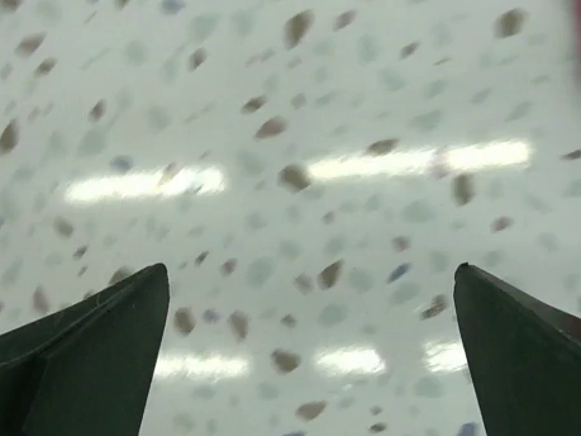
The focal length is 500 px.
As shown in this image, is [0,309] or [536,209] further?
[0,309]

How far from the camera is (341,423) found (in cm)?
34.4

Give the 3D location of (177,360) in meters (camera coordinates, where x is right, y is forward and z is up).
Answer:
(-0.081, 0.362, -0.103)

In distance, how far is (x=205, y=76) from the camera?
0.353m

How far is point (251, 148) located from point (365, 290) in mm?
126

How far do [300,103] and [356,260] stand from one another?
0.374 feet

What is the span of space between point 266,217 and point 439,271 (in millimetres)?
124

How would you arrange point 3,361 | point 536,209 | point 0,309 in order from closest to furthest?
point 3,361 → point 536,209 → point 0,309

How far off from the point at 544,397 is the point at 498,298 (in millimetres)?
28

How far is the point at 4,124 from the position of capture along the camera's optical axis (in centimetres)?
37.8

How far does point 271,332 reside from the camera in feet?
1.150

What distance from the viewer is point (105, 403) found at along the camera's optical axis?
0.107m

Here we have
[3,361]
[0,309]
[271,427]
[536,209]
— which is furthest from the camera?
[0,309]

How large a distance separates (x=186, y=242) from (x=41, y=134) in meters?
0.136

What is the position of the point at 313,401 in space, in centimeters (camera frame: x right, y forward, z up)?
(1.6, 34.7, -12.8)

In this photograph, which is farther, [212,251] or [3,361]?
[212,251]

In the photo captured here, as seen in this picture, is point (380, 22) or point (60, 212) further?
point (60, 212)

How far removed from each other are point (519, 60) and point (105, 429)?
32.0 cm

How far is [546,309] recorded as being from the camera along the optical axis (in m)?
0.104

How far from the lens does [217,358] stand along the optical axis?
35.7 cm

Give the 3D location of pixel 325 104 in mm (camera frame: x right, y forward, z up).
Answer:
(25, 340, 77)

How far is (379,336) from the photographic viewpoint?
1.110ft

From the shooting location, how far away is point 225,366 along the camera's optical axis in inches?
14.03
